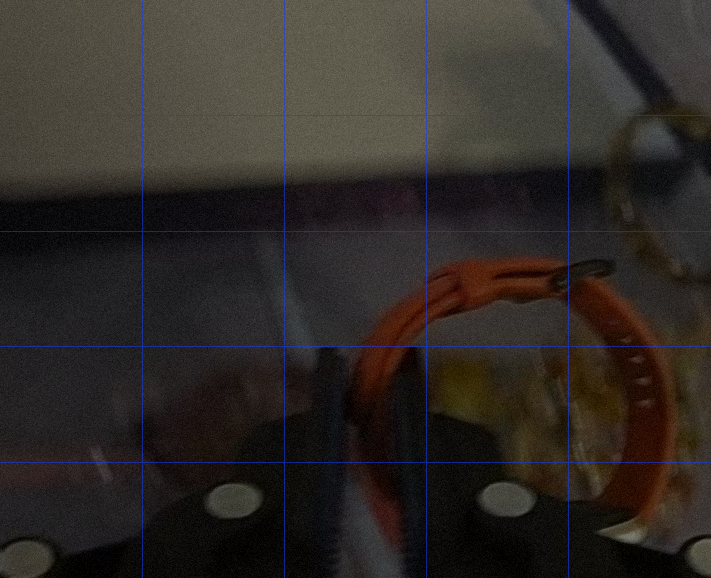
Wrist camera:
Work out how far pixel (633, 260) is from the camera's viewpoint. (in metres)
approximately 0.254 m
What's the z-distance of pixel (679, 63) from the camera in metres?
approximately 0.356 m
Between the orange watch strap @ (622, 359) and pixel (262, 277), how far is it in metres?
approximately 0.109 m
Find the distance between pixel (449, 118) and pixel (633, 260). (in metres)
approximately 0.095 m
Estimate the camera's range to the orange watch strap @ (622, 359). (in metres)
approximately 0.137 m
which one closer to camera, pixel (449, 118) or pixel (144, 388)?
pixel (144, 388)
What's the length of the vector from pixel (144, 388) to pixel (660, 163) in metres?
approximately 0.211 m
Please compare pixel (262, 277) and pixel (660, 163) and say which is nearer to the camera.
pixel (262, 277)
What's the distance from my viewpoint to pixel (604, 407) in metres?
approximately 0.201 m
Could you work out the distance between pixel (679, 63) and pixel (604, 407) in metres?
approximately 0.257 m
